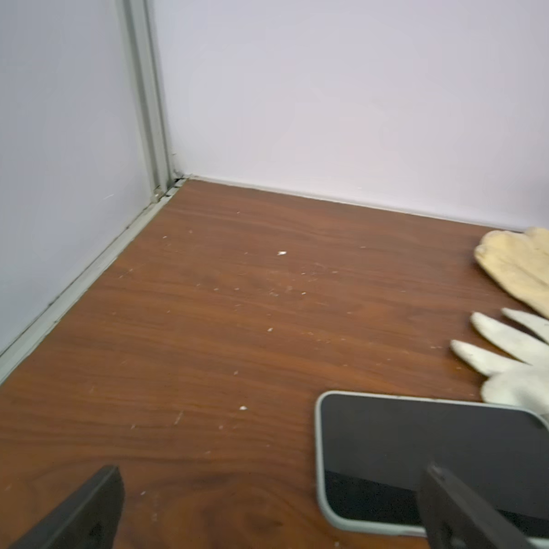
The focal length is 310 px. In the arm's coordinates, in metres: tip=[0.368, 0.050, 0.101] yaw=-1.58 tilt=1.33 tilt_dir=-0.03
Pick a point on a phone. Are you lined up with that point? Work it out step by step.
Phone: pixel (380, 435)
Going straight down, the gripper lands at: (253, 545)
Offset right in the picture ≈ 0.080 m
Offset up in the picture ≈ 0.053 m
Picture right, in the arm's axes = (cos(yaw), sin(yaw)) = (cos(-1.58), sin(-1.58)) = (-0.009, -1.000)
Picture up, in the arm's axes = (-sin(yaw), cos(yaw)) = (1.000, -0.009)
Move = offset right × picture right + offset up × picture up = 0.080 × (-0.009, -1.000) + 0.053 × (1.000, -0.009) = (0.052, -0.080) m
New position = tip + move = (0.368, 0.050) + (0.052, -0.080) = (0.420, -0.030) m
Distance to move = √(0.052² + (-0.080)²) = 0.095 m
Lined up (within 0.02 m)? 0.095 ≥ 0.02, so no
